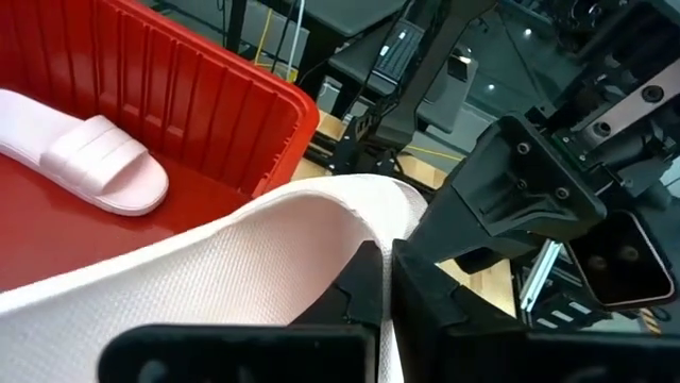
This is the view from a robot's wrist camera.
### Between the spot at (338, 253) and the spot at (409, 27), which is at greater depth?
spot at (409, 27)

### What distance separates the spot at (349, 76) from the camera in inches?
33.9

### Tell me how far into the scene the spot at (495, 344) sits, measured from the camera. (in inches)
1.5

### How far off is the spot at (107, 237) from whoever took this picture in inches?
16.6

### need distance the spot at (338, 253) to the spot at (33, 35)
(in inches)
21.0

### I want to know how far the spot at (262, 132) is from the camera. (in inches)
18.1

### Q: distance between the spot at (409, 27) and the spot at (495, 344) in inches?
44.9

